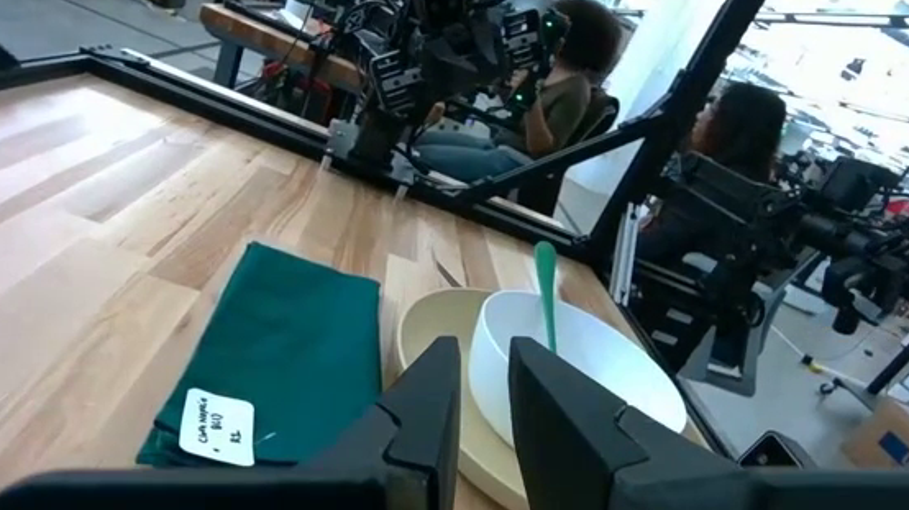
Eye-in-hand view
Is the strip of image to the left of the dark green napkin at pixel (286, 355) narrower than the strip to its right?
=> Yes.
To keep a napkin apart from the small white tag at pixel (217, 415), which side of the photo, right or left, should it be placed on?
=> Right.
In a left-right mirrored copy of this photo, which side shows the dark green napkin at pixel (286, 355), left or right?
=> Right.
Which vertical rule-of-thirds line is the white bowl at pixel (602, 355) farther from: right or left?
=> Left.
